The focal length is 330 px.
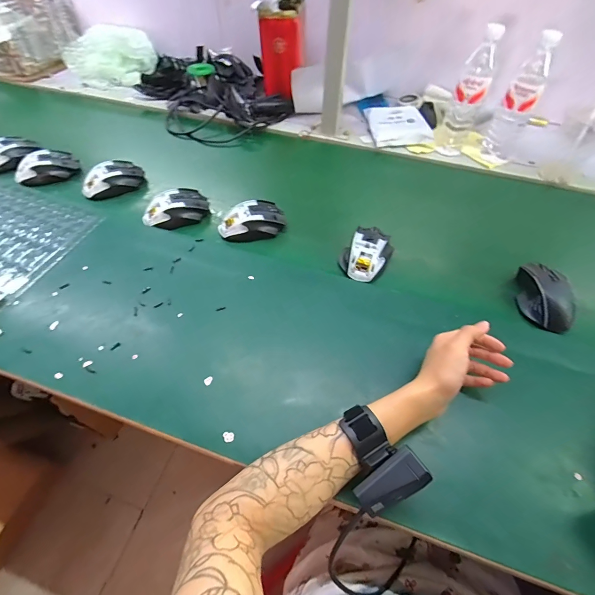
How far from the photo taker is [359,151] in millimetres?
746

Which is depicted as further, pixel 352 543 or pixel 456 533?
pixel 352 543

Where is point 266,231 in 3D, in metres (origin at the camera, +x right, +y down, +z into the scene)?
(-0.054, -0.114, 0.577)

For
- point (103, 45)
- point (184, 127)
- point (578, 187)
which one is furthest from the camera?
point (103, 45)

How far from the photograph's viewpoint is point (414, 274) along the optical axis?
1.796 feet

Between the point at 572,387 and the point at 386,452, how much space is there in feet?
1.008

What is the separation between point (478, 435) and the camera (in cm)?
39.2

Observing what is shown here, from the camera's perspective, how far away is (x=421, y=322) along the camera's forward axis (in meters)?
0.488

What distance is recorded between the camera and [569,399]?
43.3cm

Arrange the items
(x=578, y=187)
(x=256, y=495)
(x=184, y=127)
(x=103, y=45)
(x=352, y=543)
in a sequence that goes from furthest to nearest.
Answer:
(x=103, y=45), (x=184, y=127), (x=578, y=187), (x=352, y=543), (x=256, y=495)

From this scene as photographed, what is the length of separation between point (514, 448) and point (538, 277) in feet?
0.854

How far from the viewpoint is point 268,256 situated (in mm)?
556

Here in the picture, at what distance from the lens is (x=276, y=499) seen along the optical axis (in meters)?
0.298

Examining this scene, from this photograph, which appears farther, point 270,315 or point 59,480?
point 59,480

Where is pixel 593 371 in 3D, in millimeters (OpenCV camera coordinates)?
(402, 101, 449)

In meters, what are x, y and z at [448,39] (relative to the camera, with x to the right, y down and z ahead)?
(0.346, -0.591, 0.758)

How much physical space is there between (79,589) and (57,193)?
3.265 feet

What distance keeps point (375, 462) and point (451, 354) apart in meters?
0.136

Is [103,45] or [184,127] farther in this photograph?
[103,45]

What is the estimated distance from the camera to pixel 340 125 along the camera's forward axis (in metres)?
0.812

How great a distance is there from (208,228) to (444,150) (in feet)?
1.869

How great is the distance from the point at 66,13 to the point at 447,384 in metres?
1.446

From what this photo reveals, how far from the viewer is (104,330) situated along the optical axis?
1.507ft
